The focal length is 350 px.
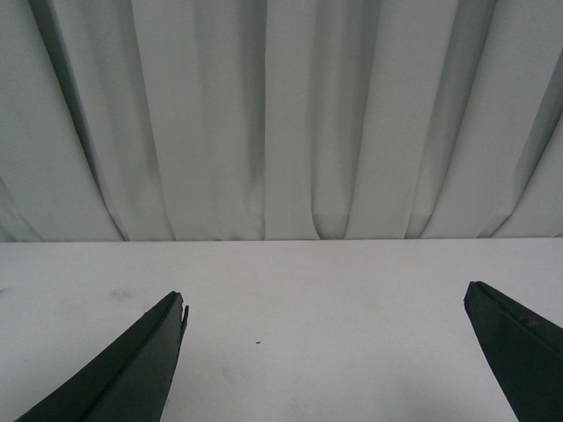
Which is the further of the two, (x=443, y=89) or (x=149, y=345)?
(x=443, y=89)

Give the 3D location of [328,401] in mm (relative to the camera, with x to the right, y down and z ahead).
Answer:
(46, 184, 345)

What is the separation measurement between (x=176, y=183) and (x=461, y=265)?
0.436 m

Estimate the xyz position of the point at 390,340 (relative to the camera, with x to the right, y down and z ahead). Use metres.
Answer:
(0.126, 0.147, 0.407)

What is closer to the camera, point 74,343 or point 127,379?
point 127,379

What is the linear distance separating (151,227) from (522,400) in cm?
54.0

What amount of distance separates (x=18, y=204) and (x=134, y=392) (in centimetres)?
57.6

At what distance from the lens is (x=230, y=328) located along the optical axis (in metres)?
0.424

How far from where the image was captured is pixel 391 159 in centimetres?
45.8

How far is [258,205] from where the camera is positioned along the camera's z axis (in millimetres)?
527

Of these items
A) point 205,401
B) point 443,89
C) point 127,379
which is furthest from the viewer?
point 443,89

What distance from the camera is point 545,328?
0.251 ft

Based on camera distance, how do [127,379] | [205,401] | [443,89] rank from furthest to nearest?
[443,89] → [205,401] → [127,379]

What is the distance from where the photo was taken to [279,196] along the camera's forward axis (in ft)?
1.663

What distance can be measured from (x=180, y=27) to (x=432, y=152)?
1.140 feet

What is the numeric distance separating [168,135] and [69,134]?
0.130 metres

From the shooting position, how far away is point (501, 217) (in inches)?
21.60

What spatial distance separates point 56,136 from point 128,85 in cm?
12.4

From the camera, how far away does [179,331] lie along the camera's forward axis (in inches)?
3.77

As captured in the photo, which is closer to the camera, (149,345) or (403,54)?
(149,345)

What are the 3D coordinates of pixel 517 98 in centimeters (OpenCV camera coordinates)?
(27.7, -13.8, 40.8)

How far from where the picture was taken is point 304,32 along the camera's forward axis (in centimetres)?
37.4

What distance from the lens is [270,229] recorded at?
0.556m
